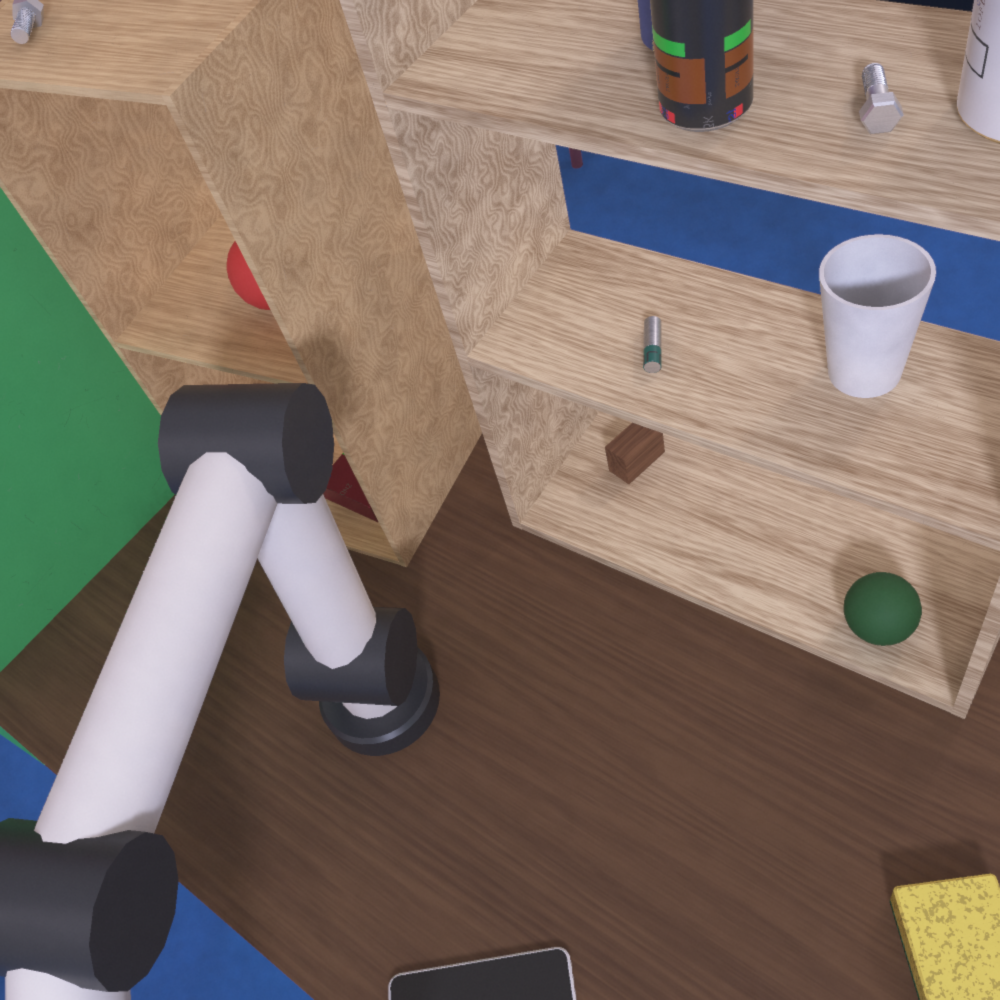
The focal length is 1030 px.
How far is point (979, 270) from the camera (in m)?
2.099
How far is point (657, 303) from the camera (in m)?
0.859
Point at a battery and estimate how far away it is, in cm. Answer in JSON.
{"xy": [652, 344], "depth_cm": 81.3}
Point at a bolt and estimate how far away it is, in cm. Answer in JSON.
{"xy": [879, 102], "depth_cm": 53.5}
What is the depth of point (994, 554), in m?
0.936
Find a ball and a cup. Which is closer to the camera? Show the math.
Ball: at (882, 608), depth ≈ 86.1 cm
Cup: at (866, 331), depth ≈ 69.5 cm
Depths: 69.5 < 86.1
Closer: cup
